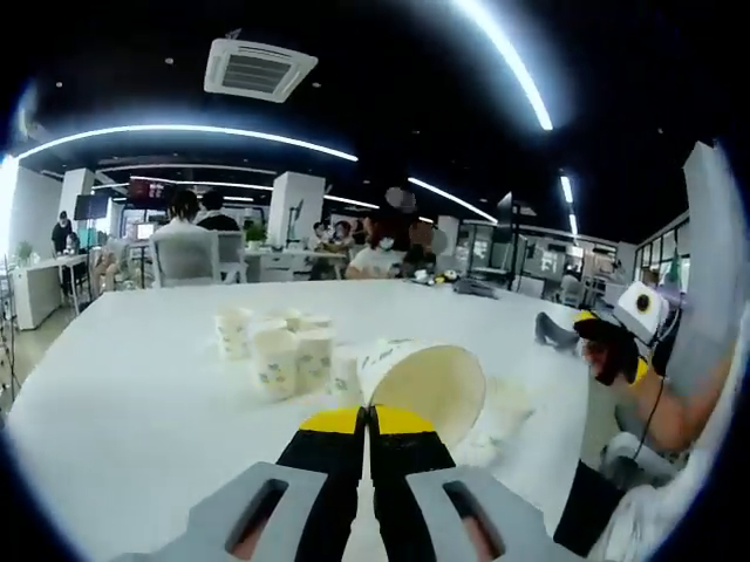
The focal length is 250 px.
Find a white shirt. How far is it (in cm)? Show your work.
Pixel: (376, 260)
Edges: (354, 257), (395, 264)
Size in pixels = √((395 − 354)² + (264 − 257)²) = 42 px
Real size ≈ 33.4 cm
Distance = focal length × real size / size in pixels = 250 × 33.4 / 42 = 198.8 cm
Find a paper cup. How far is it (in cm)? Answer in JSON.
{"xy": [274, 345], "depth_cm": 29.7}
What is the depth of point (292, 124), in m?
2.770
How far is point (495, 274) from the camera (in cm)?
191.8
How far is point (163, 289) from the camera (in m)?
0.710
